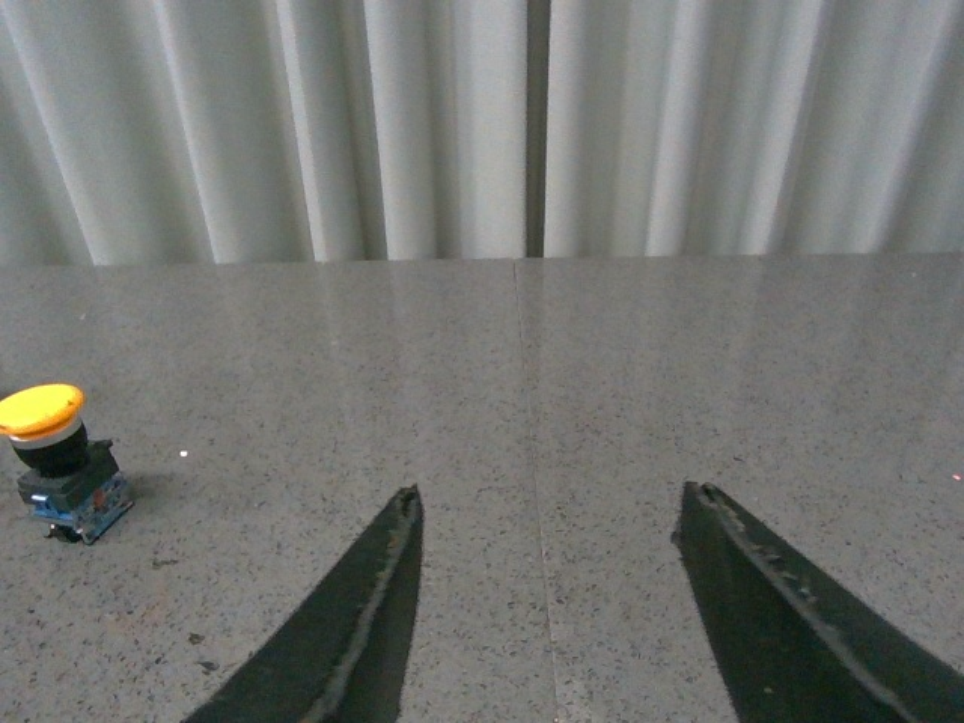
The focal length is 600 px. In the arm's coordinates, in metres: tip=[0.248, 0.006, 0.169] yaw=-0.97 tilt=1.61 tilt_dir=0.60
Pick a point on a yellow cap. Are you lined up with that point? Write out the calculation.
Yellow cap: at (35, 413)
Going straight down, the gripper lands: below the image
Gap right in the image: about -0.215 m
Gap up in the image: about 0.152 m
Image right, in the arm's axes = (cos(yaw), sin(yaw)) = (cos(-0.97), sin(-0.97)) = (0.565, -0.825)
Image up, in the arm's axes = (-sin(yaw), cos(yaw)) = (0.825, 0.565)
Move = gap right * image right + gap up * image up = -0.215 * (0.565, -0.825) + 0.152 * (0.825, 0.565) = (0.004, 0.263) m
Target = tip + move = (0.248, 0.006) + (0.004, 0.263) = (0.252, 0.269) m
Distance to move = sqrt(0.004^2 + 0.263^2) = 0.263 m
Lined up (within 0.02 m)? 0.263 >= 0.02, so no
